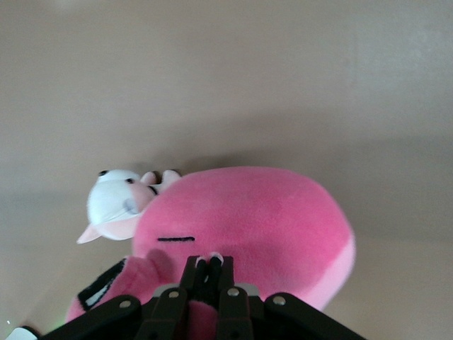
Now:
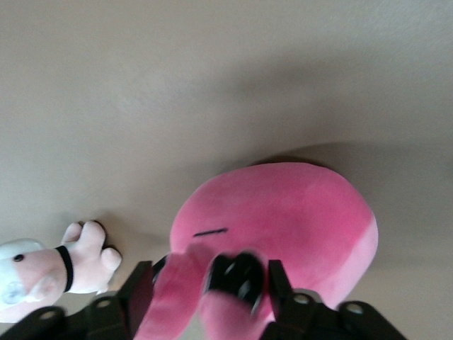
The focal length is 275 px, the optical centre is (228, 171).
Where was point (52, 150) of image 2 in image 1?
[149, 101]
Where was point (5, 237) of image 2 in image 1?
[52, 191]
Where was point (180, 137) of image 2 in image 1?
[288, 93]
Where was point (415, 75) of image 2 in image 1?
out of view
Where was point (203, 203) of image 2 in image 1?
moved
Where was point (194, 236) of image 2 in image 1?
moved
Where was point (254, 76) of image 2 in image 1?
[364, 50]
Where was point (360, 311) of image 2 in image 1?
on the gripper
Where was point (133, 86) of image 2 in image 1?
[256, 49]
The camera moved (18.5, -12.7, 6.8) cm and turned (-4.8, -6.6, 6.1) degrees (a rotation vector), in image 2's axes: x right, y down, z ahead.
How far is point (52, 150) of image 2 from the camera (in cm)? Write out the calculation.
Match in image 1: (149, 101)
Lens distortion: small
Without the rotation = (149, 101) rotated by (4.8, 6.6, -6.1) degrees = (173, 85)
Shift in x = 173 - 52 = 121 px
Pixels from centre = 173 - 228 = -55 px
Depth = (focal length * move right - pixels from centre * move ahead) / shift = (275 * 18.5 - (-55) * 6.8) / 121 = (5087.5 - (-374)) / 121 = 5461.5 / 121 = 45.1 cm
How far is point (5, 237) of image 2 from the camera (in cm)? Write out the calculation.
Match in image 1: (52, 191)
Lens distortion: small
Without the rotation = (52, 191) rotated by (4.8, 6.6, -6.1) degrees = (96, 183)
Shift in x = 96 - 5 = 91 px
Pixels from centre = 96 - 228 = -132 px
Depth = (focal length * move right - pixels from centre * move ahead) / shift = (275 * 18.5 - (-132) * 6.8) / 91 = (5087.5 - (-897.6)) / 91 = 5985.1 / 91 = 65.8 cm
